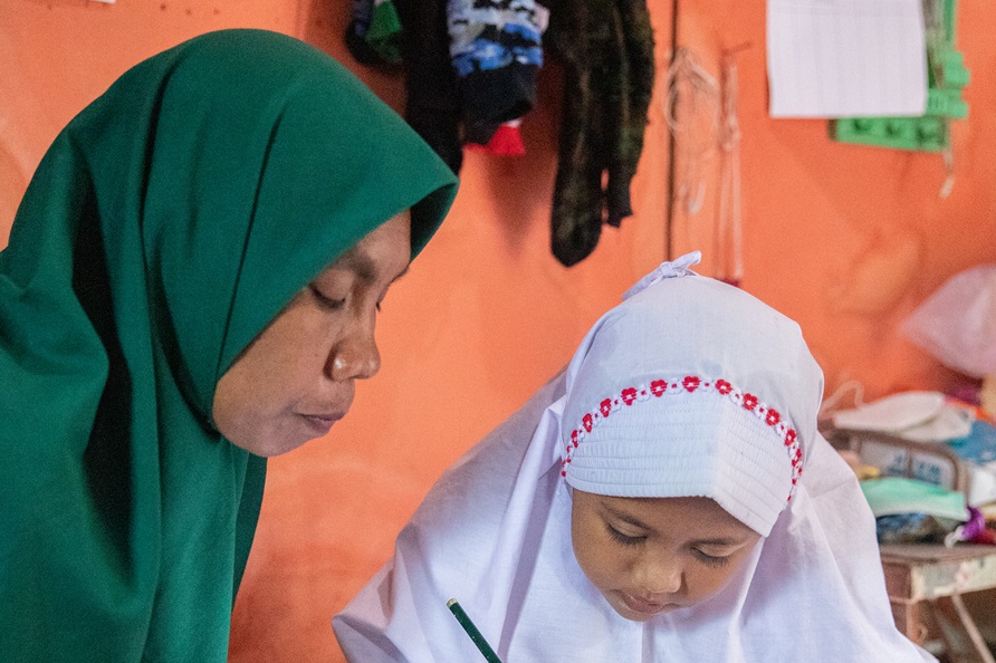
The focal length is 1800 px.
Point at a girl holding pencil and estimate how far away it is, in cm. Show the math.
Location: (649, 584)
Edge pixels: (341, 636), (872, 545)
Span in the image = sqrt((872 - 341)**2 + (636 - 545)**2) = 539 px
Physical span ~ 35.4 cm
Depth = focal length * physical span / span in the image = 1800 * 35.4 / 539 = 118.2 cm
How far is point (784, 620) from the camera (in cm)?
118.6
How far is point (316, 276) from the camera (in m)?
1.029
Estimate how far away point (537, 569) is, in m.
1.202
